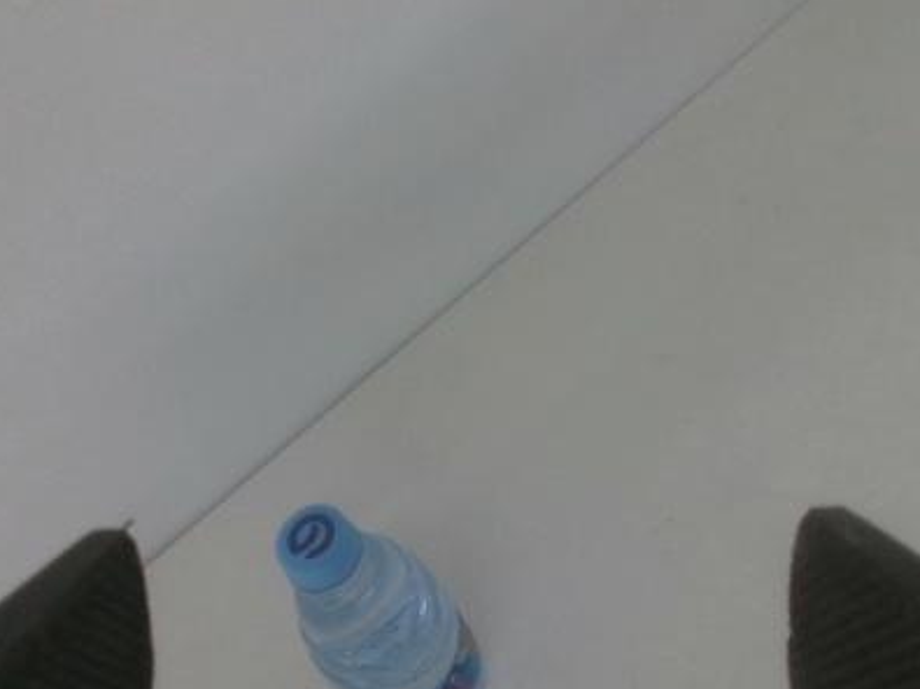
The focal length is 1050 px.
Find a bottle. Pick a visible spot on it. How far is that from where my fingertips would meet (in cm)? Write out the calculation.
Where the fingertips would meet: pixel (480, 585), depth ~ 11.9 cm
Bottle: pixel (373, 634), depth ~ 43.6 cm
Ahead = object depth - fingertip depth = 43.6 - 11.9 = 31.7 cm
Right of the fingertips ~ -3.4 cm
Down from the fingertips ~ 9.6 cm
Distance = sqrt(ahead**2 + right**2 + down**2) = sqrt(31.7**2 + (-3.4)**2 + 9.6**2) = 33.3 cm
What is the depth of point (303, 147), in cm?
55.6
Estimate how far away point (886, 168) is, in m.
0.660
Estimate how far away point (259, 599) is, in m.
0.613
